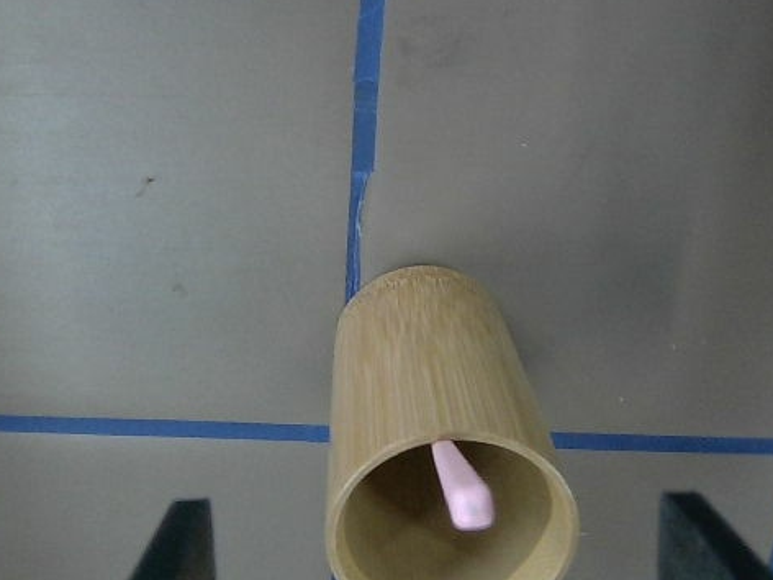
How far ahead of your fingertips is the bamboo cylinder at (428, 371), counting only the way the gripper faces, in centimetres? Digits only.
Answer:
10.5
